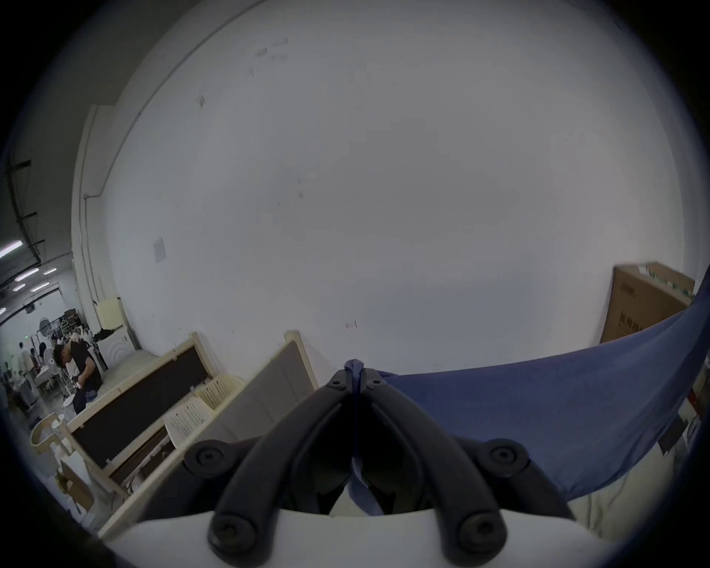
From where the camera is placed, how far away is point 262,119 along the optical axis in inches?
25.91

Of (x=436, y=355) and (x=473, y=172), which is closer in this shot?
(x=473, y=172)

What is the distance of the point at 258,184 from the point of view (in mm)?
756

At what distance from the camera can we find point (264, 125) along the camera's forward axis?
66.6 centimetres

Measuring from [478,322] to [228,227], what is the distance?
3.777 feet

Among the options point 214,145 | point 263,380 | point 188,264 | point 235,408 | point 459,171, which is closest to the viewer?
point 235,408

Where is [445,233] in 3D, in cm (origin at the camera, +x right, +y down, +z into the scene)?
(29.6, -17.0, 64.0)

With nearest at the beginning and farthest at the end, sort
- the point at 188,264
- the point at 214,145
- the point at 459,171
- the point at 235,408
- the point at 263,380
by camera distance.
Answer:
1. the point at 235,408
2. the point at 459,171
3. the point at 263,380
4. the point at 214,145
5. the point at 188,264

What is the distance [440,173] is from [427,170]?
0.146 feet

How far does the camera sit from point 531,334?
64.4 centimetres

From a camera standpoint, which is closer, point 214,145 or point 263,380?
point 263,380

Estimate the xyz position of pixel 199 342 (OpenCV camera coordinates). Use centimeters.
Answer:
(-105.9, 39.3, 113.9)

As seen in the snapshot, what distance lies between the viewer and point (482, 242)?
61.3cm

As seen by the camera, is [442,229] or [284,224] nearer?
[442,229]

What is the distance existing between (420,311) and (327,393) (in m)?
0.71

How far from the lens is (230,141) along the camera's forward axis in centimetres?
72.2

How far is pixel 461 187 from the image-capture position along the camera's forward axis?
57.9 cm

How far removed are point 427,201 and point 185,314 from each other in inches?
64.35

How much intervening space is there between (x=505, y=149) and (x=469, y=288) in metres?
0.51

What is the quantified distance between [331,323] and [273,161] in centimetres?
71.0

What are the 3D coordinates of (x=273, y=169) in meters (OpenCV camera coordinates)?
(-0.326, -0.463, 0.720)

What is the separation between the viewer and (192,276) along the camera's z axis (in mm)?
1043

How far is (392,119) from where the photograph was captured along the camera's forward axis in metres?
0.56
